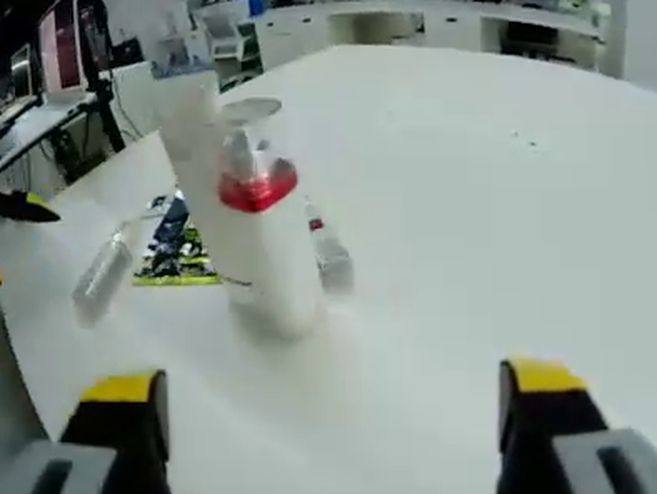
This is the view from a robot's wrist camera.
| the spot at pixel (586, 201) depth (from camera) | 30.9 centimetres. |
| the spot at pixel (347, 272) depth (from camera) | 29.4 centimetres. |
| the spot at pixel (422, 199) depth (from camera) | 35.4 centimetres. |
| the spot at pixel (235, 19) depth (from camera) | 280.1 centimetres. |
| the spot at pixel (577, 87) depth (from camera) | 57.6 centimetres. |
